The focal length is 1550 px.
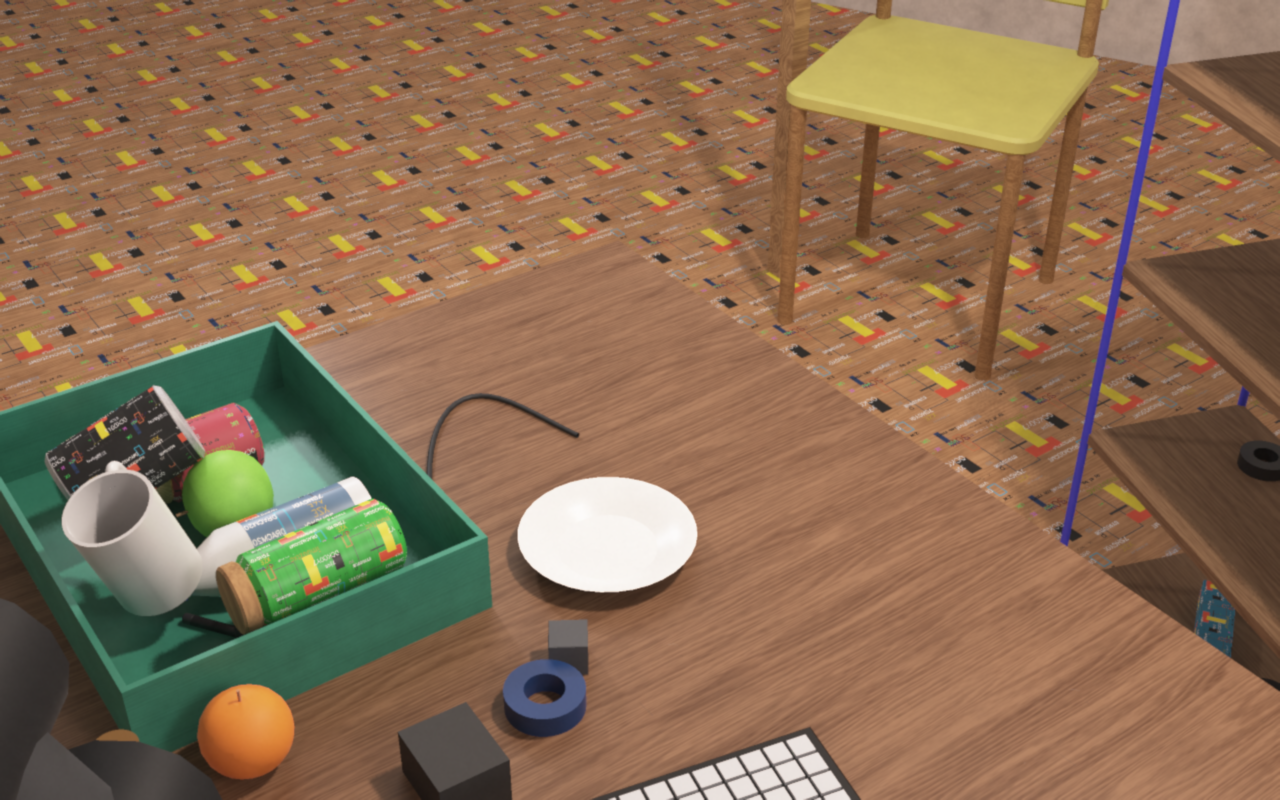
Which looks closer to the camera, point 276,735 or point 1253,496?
point 276,735

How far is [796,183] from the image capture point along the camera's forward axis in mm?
2703

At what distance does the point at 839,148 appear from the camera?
3.484 m

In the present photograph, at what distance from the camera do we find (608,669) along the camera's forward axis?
122.5 cm

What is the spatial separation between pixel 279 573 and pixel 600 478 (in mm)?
330

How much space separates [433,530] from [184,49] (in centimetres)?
297.9

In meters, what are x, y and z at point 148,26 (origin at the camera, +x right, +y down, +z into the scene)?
(-1.291, -0.981, 4.081)

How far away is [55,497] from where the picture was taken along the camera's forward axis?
139.8cm

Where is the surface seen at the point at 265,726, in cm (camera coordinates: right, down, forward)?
(-26.6, 23.2, 110.3)

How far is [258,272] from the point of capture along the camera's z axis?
119.02 inches

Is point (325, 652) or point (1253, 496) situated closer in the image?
point (325, 652)

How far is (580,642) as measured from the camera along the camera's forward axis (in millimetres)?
1205

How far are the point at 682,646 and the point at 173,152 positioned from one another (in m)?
2.572

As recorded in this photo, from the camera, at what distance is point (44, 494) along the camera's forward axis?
1.402 metres

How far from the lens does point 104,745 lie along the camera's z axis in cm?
87.2

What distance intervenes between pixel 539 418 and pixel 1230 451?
1.060 meters

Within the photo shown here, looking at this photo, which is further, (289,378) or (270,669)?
(289,378)

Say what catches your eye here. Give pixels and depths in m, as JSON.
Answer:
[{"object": "mug", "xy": [140, 556], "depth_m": 1.168}]
